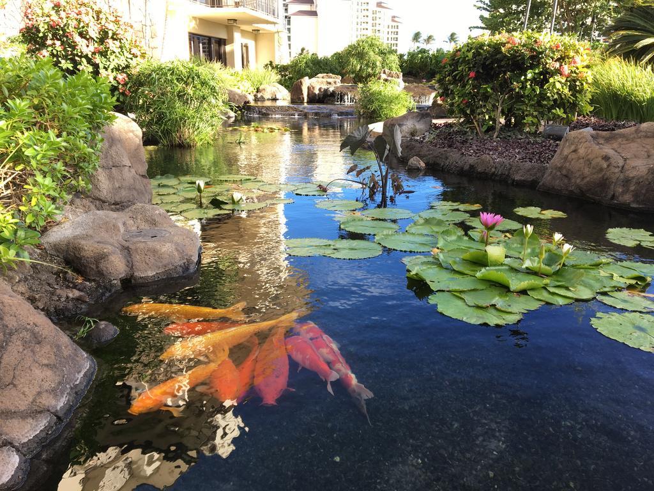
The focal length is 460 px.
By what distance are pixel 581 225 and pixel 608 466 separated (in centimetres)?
352

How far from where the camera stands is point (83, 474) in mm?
1705

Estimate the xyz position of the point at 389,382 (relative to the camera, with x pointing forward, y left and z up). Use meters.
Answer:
(2.24, -0.31, -0.66)

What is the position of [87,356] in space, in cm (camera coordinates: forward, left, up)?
(230, 120, -55)

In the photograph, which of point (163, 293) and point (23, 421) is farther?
point (163, 293)

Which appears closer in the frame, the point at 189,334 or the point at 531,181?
the point at 189,334

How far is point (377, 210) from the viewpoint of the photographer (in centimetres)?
504

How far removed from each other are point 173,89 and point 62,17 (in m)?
2.15

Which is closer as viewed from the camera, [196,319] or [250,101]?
[196,319]

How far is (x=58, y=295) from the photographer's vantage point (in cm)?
293

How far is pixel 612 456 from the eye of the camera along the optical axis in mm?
1818

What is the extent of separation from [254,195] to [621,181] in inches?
171

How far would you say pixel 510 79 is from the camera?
785 cm

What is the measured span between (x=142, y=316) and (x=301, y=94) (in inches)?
804

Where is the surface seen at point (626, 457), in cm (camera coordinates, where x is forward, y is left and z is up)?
(181, -117, -83)

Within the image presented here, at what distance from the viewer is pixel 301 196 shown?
19.1 feet

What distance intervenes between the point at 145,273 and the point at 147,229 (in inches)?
20.0

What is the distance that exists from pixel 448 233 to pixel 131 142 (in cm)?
336

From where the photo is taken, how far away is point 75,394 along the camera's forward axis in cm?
208

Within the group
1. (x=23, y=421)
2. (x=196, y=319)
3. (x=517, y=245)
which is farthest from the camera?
(x=517, y=245)

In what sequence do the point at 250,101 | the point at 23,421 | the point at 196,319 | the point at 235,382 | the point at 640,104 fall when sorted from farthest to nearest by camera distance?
the point at 250,101
the point at 640,104
the point at 196,319
the point at 235,382
the point at 23,421

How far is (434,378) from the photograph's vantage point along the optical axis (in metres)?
2.29

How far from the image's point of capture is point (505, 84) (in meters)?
8.02
